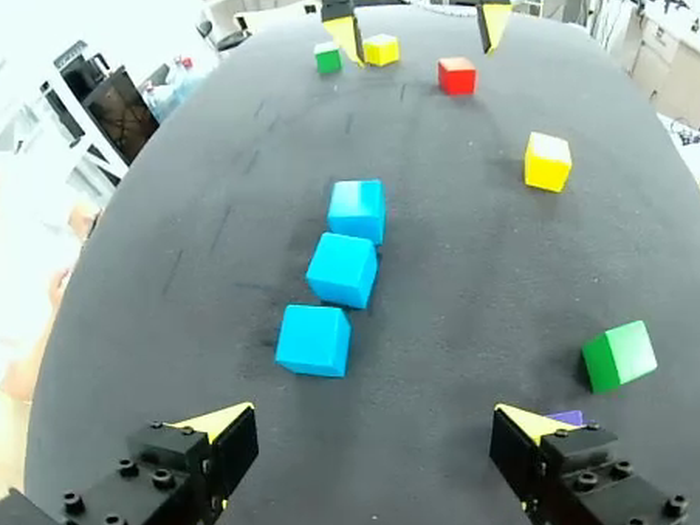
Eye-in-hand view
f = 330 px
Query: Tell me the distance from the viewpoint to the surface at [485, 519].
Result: Depth: 4.6 inches.
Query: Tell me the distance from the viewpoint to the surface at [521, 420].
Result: Depth: 3.1 inches.
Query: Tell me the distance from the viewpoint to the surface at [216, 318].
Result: Depth: 8.2 inches.
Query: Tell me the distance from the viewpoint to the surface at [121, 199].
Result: Depth: 12.6 inches.
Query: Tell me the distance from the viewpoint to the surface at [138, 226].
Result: Depth: 11.0 inches.
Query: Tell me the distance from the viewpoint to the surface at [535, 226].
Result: Depth: 7.8 inches.
